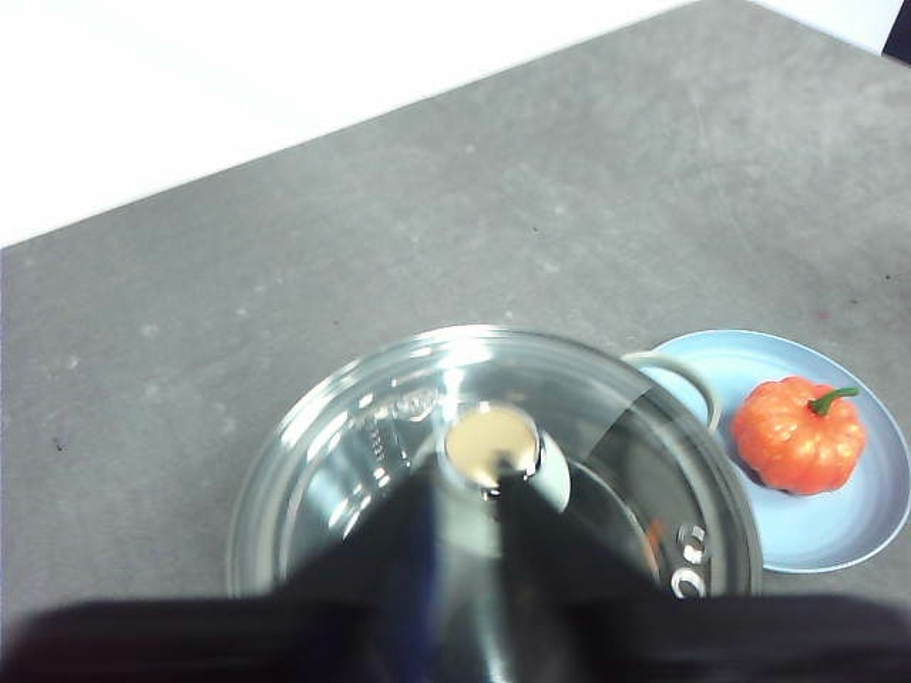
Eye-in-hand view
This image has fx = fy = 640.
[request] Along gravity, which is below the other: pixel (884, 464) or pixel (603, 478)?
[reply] pixel (884, 464)
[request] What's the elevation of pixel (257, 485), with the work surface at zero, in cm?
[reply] 14.5 centimeters
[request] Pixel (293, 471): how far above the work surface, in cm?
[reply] 13.5 centimeters
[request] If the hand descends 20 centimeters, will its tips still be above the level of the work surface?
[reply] yep
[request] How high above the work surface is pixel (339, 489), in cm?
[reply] 11.3 centimeters
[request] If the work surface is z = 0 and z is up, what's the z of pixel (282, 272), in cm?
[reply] 0.0 centimeters
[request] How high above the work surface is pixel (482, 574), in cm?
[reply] 16.4 centimeters
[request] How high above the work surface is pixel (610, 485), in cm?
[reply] 10.2 centimeters
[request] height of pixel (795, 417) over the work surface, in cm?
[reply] 6.5 centimeters
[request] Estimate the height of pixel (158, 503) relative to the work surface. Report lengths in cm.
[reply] 0.0 centimeters
